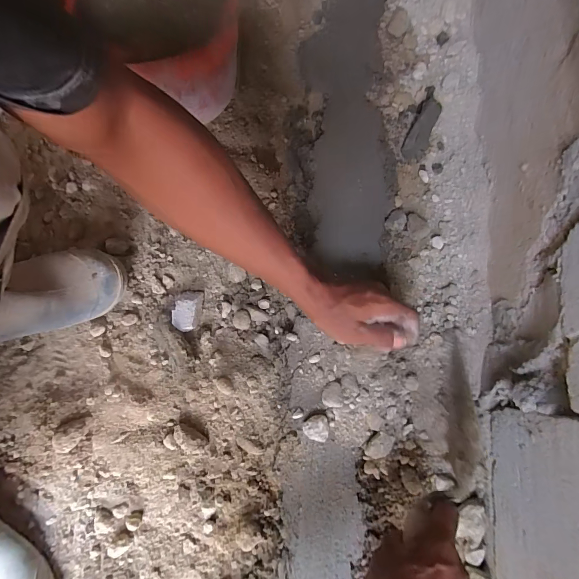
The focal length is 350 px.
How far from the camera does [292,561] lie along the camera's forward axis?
38.9 centimetres

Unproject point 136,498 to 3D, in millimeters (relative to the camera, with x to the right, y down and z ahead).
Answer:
(-189, 258, 432)

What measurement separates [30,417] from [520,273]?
61.7 cm

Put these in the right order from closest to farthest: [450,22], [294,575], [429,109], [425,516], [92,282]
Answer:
[425,516] → [294,575] → [92,282] → [429,109] → [450,22]

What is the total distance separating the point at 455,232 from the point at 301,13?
1.501 feet

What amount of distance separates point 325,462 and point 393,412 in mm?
101

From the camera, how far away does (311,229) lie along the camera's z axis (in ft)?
1.627

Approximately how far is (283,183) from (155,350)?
0.302 meters

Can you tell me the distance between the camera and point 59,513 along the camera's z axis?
0.421 m

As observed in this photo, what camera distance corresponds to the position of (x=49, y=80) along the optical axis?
0.559 feet

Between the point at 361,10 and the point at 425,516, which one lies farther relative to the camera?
the point at 361,10

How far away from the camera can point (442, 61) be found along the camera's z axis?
55.5 centimetres

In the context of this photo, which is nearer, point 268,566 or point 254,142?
point 268,566

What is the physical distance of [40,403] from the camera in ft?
1.458

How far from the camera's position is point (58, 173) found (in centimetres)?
52.6

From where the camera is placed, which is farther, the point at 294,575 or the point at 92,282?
the point at 92,282

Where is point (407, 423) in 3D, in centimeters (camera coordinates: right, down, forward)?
(14.6, 16.6, 43.1)

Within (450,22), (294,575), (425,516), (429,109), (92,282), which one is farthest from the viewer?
(450,22)

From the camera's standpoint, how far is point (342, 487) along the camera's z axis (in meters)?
0.411

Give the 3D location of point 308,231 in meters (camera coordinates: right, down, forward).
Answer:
(0.027, -0.083, 0.497)

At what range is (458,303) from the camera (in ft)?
1.539

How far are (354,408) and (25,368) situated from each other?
43.0 cm

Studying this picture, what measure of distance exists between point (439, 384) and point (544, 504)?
156mm
